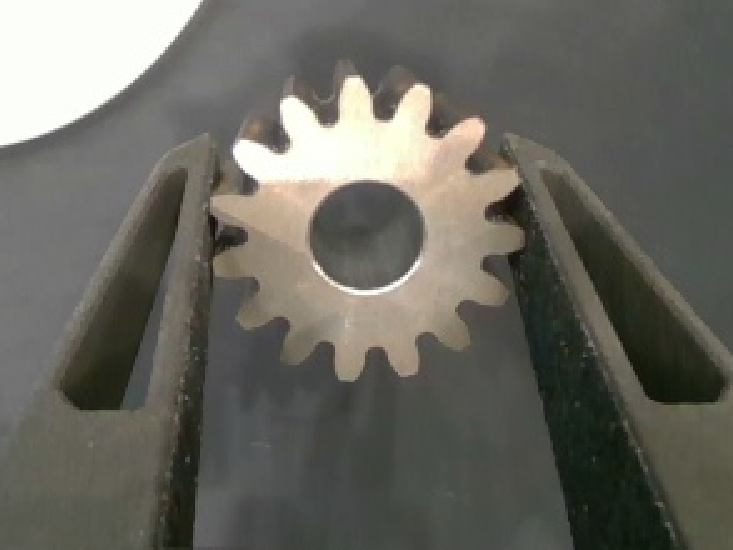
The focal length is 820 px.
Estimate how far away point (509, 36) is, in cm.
17.6
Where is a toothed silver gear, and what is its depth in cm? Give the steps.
Pixel: (406, 148)
Edges: (361, 77), (372, 347)
Size in pixels = √((372 - 361)² + (347 - 77)²) = 270 px
True size ≈ 3.6 cm
Depth = focal length · true size / size in pixels = 820 · 3.6 / 270 = 10.9 cm
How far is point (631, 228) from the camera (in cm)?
17.9
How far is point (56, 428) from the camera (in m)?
0.07
